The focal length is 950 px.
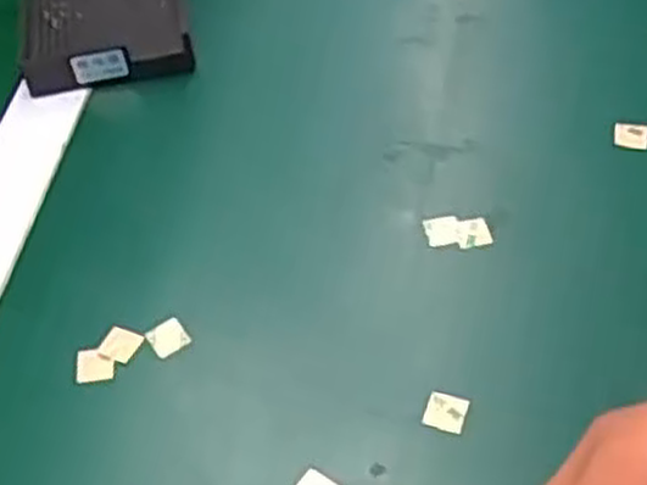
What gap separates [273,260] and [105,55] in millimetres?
153

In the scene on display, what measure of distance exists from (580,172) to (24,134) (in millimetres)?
280

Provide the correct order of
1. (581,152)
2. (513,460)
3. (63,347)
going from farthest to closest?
(581,152), (63,347), (513,460)

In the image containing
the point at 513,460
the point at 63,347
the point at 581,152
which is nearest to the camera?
the point at 513,460

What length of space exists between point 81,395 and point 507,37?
11.53 inches

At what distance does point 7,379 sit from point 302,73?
22.2cm

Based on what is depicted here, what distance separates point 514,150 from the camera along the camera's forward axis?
1.530ft

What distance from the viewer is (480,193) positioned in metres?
0.45

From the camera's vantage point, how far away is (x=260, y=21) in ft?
1.75

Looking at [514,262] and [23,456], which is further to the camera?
[514,262]

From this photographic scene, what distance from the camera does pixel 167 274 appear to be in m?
0.43

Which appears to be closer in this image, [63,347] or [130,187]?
[63,347]

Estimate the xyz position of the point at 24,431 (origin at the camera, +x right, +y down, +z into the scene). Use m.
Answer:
(-0.121, 0.077, 0.383)

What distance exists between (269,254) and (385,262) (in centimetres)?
5.3

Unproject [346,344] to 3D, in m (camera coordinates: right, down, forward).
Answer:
(0.010, 0.043, 0.403)

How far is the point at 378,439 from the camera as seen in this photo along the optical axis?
0.38 m

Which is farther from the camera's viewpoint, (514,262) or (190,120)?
(190,120)

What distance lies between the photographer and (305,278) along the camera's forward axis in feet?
1.39

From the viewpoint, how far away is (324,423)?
0.38 m

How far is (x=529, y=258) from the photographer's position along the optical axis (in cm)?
42.5

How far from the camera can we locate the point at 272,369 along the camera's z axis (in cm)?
39.9

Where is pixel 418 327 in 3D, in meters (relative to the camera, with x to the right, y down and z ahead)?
(0.041, 0.036, 0.409)

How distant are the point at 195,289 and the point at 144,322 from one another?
0.03m
